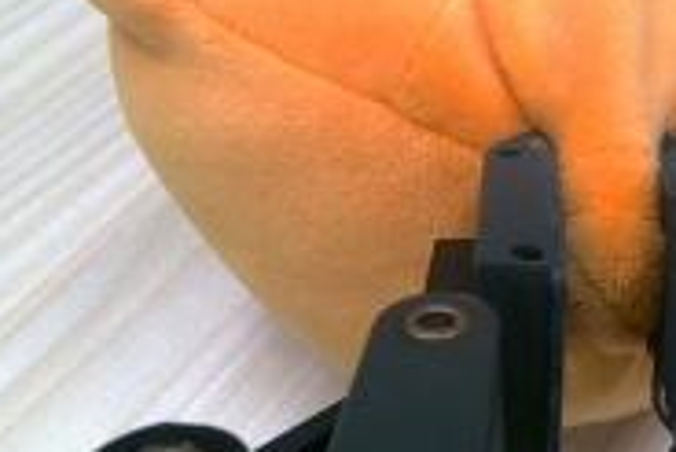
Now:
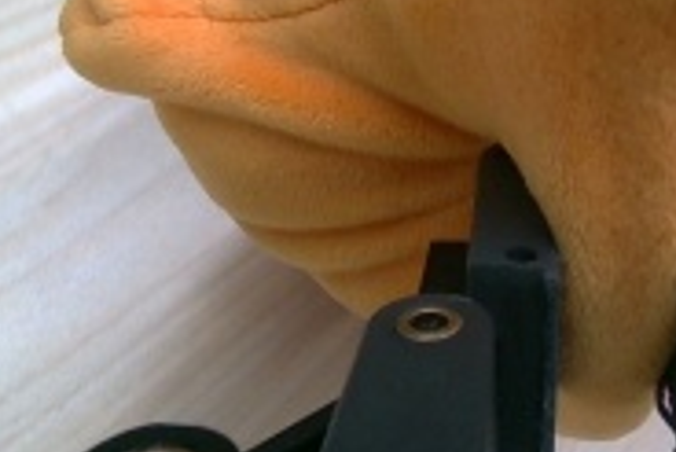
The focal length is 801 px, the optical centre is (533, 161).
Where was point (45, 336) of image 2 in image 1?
[123, 400]
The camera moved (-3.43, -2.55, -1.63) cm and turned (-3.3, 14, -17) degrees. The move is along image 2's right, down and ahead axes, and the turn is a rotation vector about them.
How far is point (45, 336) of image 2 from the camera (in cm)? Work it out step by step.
Same point in image 1: (123, 400)
Lens distortion: small
Without the rotation = (123, 400) rotated by (3.3, -14, 17) degrees = (-215, 207)
Shift in x = -215 − 45 = -260 px
Pixels from centre = -215 − 533 = -748 px
Depth = (focal length × move right − pixels from centre × move ahead) / shift = (801 × (-3.43) − (-748) × (-1.63)) / (-260) = (-2747.43 − 1219.24) / (-260) = -3966.67 / (-260) = 15.3 cm
